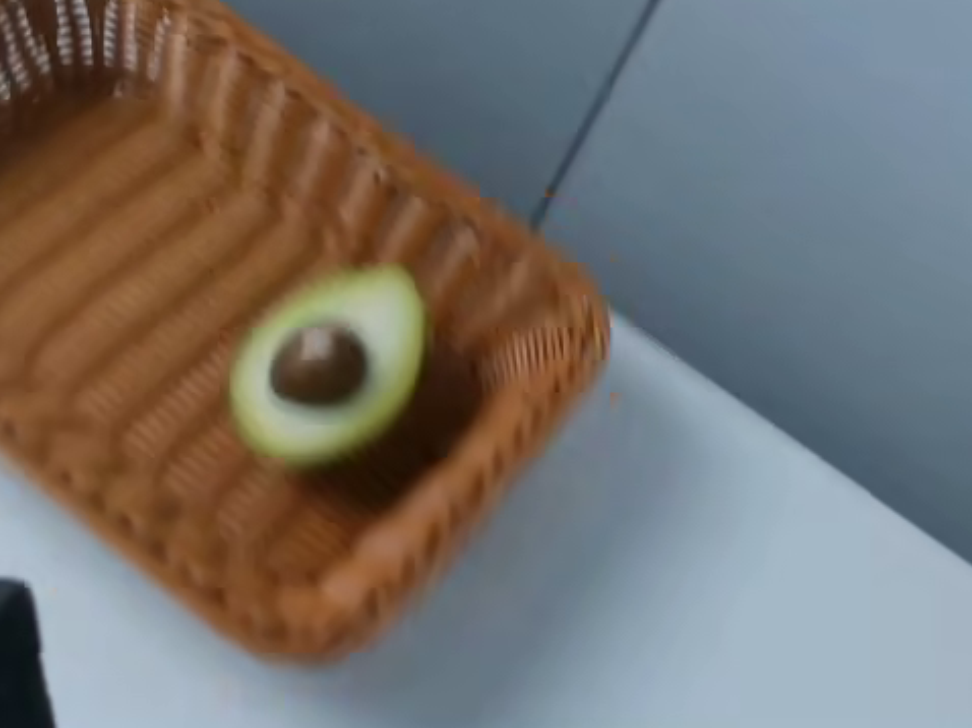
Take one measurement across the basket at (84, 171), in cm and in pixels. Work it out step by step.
True size ≈ 19.0 cm
Edge pixels: (20, 466), (324, 84)
Size in pixels = √((324 - 20)² + (466 - 84)²) = 488 px
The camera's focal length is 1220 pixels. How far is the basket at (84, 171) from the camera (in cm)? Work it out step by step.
Depth = focal length × true size / size in pixels = 1220 × 19.0 / 488 = 47.5 cm
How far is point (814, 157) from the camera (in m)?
0.60
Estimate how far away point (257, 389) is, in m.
0.46
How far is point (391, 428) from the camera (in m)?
0.50
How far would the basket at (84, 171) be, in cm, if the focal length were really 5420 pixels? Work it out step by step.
Depth = focal length × true size / size in pixels = 5420 × 19.0 / 488 = 211.0 cm
